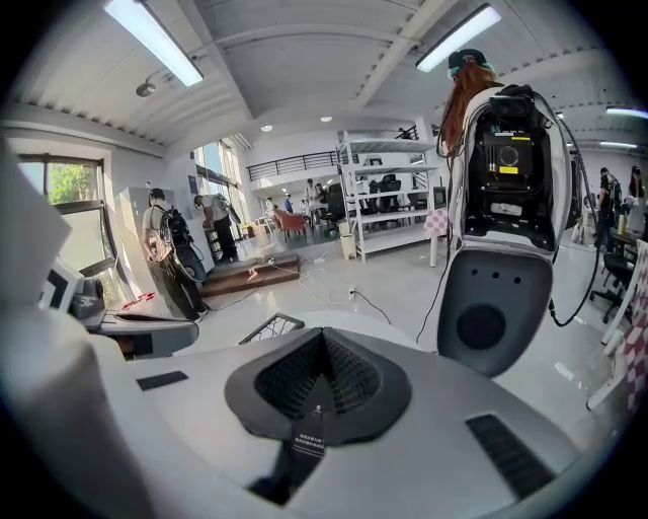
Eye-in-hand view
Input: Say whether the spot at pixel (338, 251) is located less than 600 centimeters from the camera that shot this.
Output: yes
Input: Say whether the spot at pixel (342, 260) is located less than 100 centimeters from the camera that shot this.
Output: no
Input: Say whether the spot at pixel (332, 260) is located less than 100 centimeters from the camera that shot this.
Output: no
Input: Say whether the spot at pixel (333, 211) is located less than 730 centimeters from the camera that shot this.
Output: yes
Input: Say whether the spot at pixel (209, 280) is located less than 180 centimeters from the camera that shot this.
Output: no
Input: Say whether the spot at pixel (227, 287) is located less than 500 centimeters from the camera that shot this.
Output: yes
